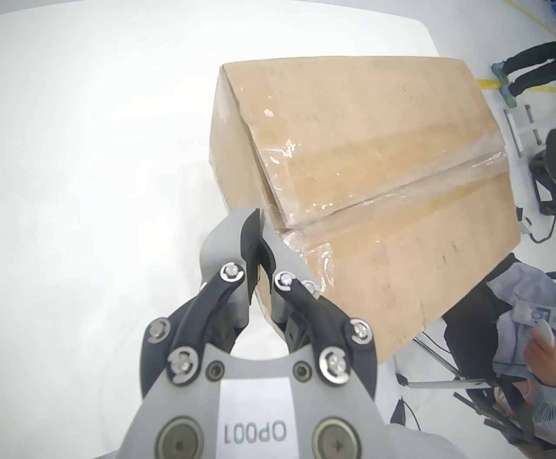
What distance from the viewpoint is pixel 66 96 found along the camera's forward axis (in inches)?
9.47

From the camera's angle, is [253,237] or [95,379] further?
[95,379]

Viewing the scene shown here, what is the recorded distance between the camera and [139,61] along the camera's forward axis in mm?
271

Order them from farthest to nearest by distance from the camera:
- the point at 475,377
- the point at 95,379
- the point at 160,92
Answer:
the point at 475,377 > the point at 160,92 > the point at 95,379

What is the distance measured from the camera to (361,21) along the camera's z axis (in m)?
0.411

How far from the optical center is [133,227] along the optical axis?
25.4 cm

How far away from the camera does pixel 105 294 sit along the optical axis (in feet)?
0.783

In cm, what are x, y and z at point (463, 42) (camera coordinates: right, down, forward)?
(177.4, -163.5, 160.7)

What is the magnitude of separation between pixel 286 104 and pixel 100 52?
0.310 meters

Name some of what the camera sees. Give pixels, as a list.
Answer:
- box [368,173]

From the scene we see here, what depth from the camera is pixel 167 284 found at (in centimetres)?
26.0

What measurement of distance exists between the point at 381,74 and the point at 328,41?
12.10 inches

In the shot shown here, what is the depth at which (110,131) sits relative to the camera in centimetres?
25.5

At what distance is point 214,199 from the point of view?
11.32 inches

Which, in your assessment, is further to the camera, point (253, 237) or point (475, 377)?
point (475, 377)

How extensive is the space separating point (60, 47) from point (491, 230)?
1.864ft

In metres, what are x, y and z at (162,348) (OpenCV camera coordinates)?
(-0.033, 0.039, 0.065)

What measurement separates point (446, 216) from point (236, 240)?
0.194 metres
